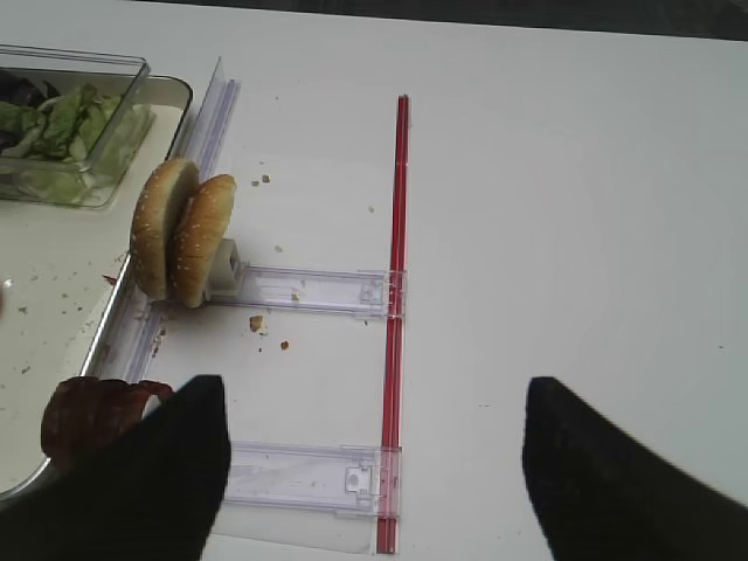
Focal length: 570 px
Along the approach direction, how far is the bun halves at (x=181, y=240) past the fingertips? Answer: Around 221 millimeters forward.
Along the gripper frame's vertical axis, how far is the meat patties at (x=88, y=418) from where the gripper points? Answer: It's 100 millimeters down.
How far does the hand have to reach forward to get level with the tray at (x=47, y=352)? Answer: Still 225 millimeters.
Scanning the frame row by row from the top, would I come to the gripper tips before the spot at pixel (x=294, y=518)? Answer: Yes.
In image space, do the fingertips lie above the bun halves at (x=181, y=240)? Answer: No.
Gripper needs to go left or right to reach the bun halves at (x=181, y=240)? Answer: The bun halves at (x=181, y=240)? left.
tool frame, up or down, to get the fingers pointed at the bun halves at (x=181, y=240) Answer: It's down.
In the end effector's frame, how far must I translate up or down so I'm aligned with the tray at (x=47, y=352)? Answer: It's 116 millimeters down.
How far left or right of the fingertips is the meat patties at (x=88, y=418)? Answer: It's 140 millimeters left.
